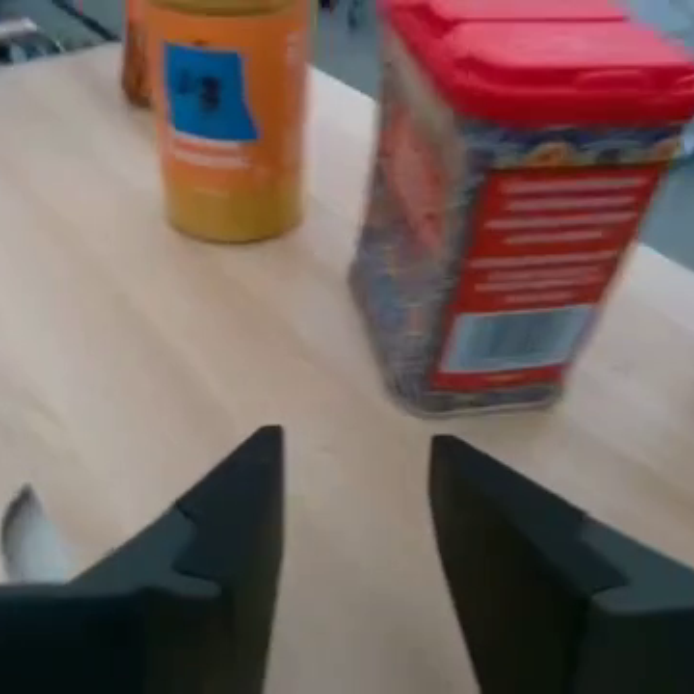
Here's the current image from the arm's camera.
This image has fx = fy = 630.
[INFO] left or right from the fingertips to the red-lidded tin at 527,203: right
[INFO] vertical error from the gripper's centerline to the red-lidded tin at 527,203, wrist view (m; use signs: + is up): +0.042
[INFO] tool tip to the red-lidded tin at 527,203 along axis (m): 0.015
